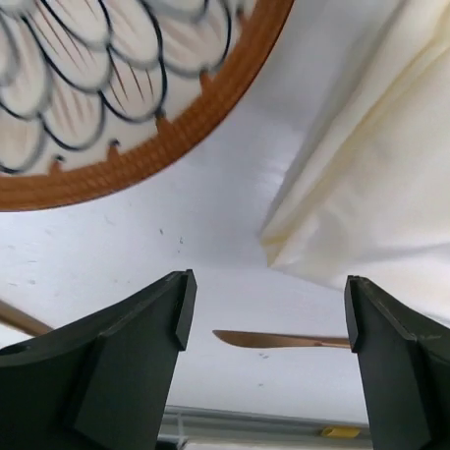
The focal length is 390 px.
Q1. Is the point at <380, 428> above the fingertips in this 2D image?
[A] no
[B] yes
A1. A

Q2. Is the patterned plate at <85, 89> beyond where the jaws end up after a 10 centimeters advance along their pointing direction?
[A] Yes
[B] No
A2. B

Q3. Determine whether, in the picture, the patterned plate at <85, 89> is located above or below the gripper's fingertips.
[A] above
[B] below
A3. A

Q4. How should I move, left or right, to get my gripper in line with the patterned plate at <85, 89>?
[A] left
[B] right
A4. A

